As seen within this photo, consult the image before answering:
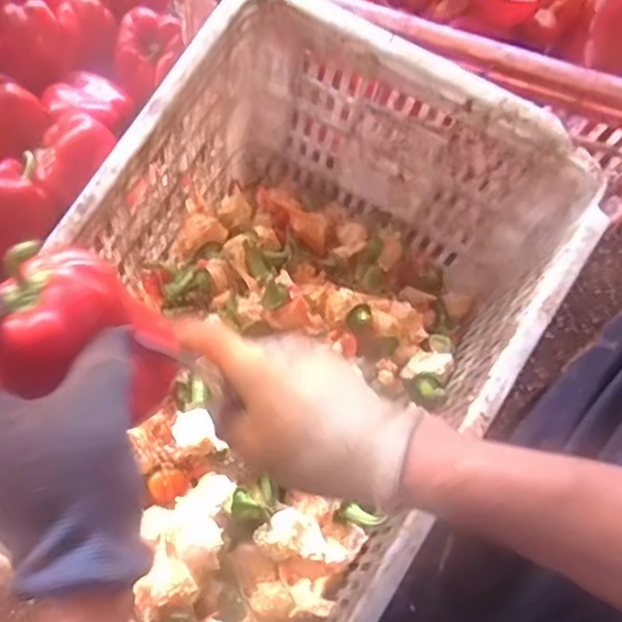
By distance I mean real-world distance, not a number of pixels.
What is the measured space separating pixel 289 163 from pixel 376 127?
0.114 metres

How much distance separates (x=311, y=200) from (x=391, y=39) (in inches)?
9.19

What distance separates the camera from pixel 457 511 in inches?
13.29

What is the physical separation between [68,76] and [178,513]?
551 mm

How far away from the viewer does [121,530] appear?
11.02 inches

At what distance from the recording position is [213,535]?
0.475 meters

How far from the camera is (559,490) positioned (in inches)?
12.89

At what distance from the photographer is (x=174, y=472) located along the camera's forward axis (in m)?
0.517

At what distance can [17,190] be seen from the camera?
0.693 metres

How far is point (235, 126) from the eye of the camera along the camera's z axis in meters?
0.704

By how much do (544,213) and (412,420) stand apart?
1.140ft

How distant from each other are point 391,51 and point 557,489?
1.289 ft

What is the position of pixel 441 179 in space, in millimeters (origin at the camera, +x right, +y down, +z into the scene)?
(116, -116, 687)

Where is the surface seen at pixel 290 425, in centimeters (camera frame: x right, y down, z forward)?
(-1.4, 6.6, 35.0)

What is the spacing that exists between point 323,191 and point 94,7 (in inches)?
13.42

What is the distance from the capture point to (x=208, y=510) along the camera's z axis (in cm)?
48.2

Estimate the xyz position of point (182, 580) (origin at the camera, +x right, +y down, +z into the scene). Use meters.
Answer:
(-0.097, 0.205, 0.442)

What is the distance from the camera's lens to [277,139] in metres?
0.735
